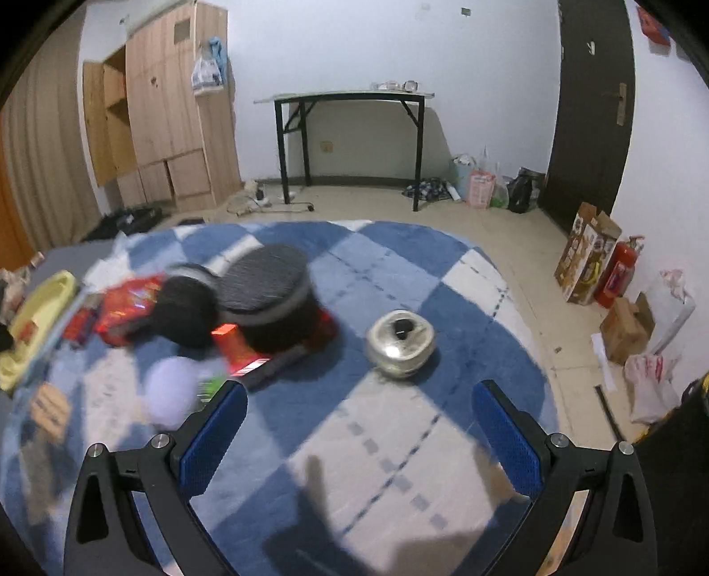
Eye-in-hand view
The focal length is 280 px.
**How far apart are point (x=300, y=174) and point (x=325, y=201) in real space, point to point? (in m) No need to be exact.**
0.3 metres

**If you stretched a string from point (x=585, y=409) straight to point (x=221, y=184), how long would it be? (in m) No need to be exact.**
2.3 metres

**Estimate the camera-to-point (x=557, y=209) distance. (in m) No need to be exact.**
1.7 metres

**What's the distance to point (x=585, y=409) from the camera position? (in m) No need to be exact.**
0.6 metres

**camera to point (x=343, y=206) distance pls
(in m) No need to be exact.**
1.8 metres

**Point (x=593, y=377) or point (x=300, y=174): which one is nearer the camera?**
point (x=593, y=377)

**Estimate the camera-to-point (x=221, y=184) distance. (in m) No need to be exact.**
1.7 metres

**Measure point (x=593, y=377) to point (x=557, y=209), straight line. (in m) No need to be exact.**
1.5 metres

